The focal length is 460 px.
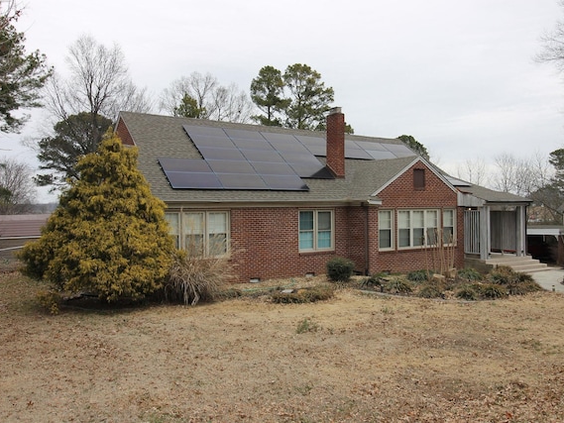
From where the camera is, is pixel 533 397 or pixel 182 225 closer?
pixel 533 397

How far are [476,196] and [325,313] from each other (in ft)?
36.1

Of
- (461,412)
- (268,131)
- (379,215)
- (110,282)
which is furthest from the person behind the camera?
(268,131)

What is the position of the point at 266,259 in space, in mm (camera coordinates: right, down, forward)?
(-505, 1514, 14670)

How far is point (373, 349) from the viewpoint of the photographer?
292 inches

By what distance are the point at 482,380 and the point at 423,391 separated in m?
0.95

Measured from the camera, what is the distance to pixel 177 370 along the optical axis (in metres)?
6.44

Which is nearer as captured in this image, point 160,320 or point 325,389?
point 325,389

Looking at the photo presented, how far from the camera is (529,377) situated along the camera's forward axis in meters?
6.16

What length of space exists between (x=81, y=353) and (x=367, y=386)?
14.5ft

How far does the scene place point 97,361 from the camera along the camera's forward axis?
6824mm

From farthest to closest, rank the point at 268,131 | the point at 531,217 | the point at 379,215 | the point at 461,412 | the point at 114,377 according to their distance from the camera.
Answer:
the point at 531,217 > the point at 268,131 > the point at 379,215 > the point at 114,377 > the point at 461,412

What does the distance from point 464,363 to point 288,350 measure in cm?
264

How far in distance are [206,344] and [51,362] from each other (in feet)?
7.58

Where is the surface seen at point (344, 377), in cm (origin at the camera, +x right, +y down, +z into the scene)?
(83, 222, 613)

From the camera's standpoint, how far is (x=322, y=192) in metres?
16.1

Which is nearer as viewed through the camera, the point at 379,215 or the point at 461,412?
the point at 461,412

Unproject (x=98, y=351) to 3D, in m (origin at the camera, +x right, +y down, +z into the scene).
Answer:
(-2.90, 2.21, 7.30)

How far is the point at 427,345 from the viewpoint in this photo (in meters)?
7.64

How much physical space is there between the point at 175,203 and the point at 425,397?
30.6ft

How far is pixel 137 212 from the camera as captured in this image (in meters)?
10.7

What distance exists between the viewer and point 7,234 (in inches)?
838

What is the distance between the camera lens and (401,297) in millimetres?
11815
